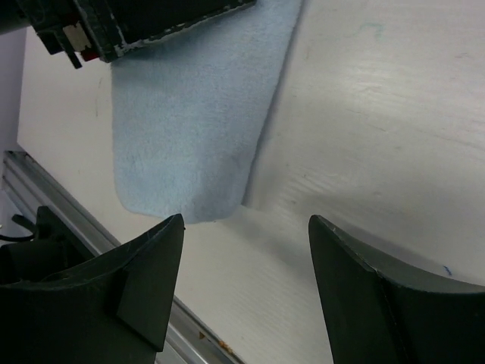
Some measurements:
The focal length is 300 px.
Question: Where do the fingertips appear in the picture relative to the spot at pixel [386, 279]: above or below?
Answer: above

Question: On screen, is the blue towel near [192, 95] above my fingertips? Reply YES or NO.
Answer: YES

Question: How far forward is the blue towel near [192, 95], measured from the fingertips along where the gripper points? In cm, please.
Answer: ~6.8 cm

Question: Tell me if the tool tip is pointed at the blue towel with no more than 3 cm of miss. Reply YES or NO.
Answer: NO

